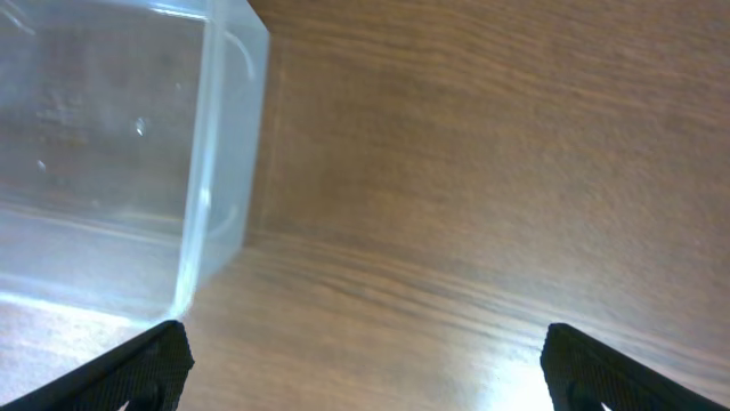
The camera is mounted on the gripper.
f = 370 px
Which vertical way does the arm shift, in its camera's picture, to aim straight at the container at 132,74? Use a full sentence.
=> To be aimed dead at the container at 132,74, I should move in my camera view up.
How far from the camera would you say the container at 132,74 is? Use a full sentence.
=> Looking through the camera, the container at 132,74 is about 26.7 centimetres away.
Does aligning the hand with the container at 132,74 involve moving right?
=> No.
